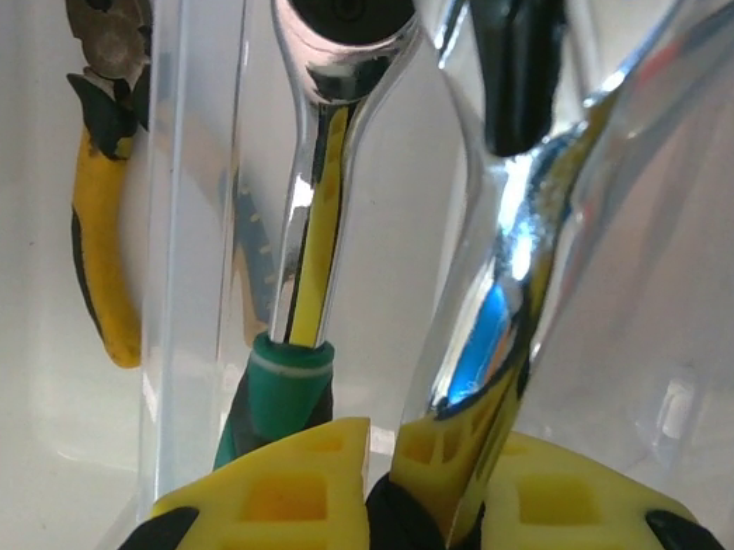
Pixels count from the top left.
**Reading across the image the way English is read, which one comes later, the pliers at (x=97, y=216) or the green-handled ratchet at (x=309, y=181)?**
the green-handled ratchet

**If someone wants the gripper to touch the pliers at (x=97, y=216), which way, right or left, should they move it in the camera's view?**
left

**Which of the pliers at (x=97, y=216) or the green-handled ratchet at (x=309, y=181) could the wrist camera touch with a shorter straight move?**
the green-handled ratchet

